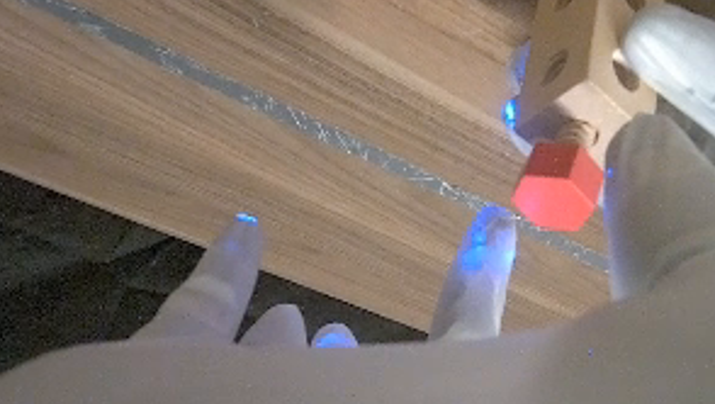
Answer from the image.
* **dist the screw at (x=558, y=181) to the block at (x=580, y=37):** 4.4 centimeters
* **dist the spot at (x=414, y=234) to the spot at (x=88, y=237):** 33.5 centimeters
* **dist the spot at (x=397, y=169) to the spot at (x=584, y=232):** 16.1 centimeters
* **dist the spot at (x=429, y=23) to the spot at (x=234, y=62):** 13.3 centimeters
